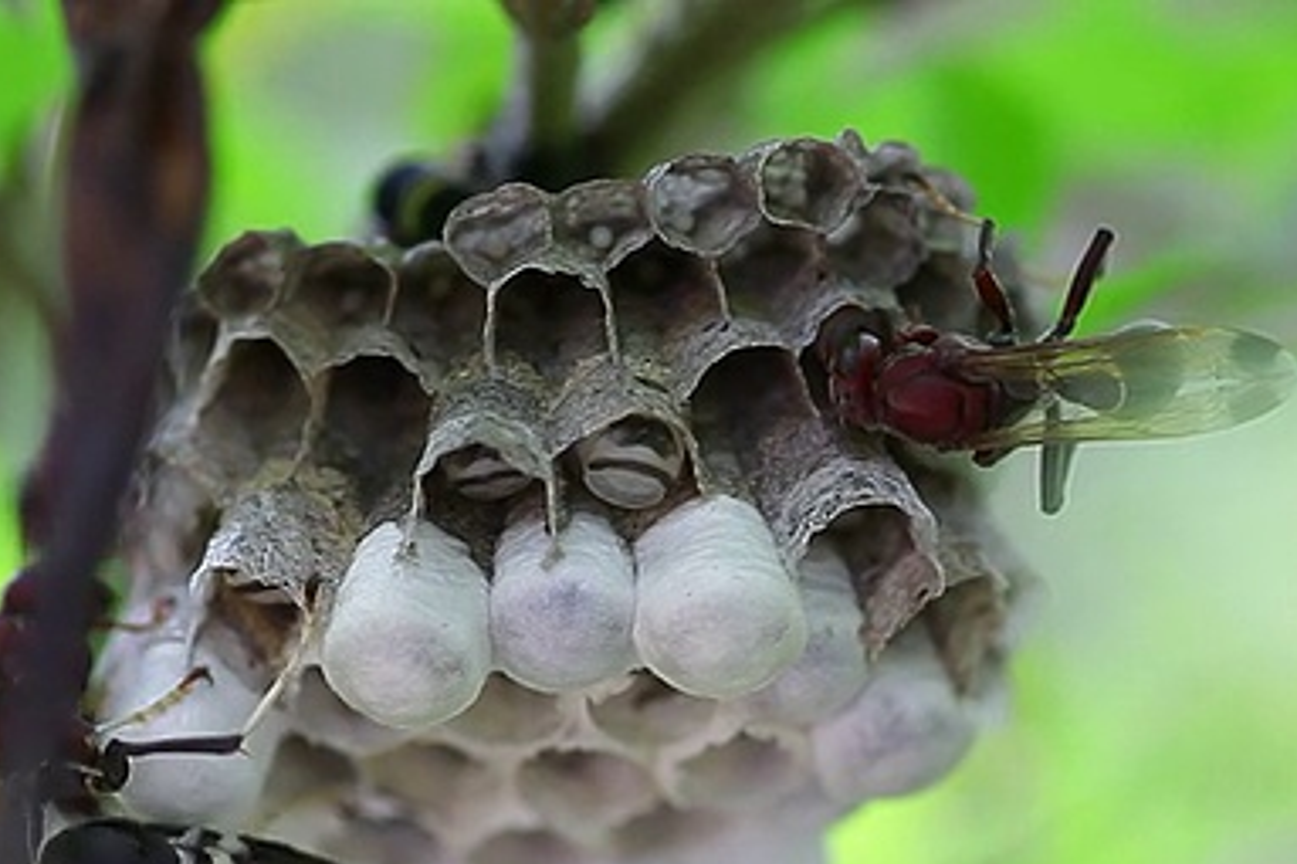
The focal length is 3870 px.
distance camera the white capped cell at x=408, y=628
In cm, please. No need to be exact. Format: JSON
Answer: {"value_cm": 14}
Estimate the real-world distance between the red-brown wasp at x=1051, y=377 and the white capped cell at x=408, y=628. In cm, please. No need to be exact. Format: JSON
Answer: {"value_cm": 3}
Tell me how far into the scene the red-brown wasp at x=1051, y=377 sits, measured from the camera. In cm, please. No need to be exact. Format: JSON
Answer: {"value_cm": 15}
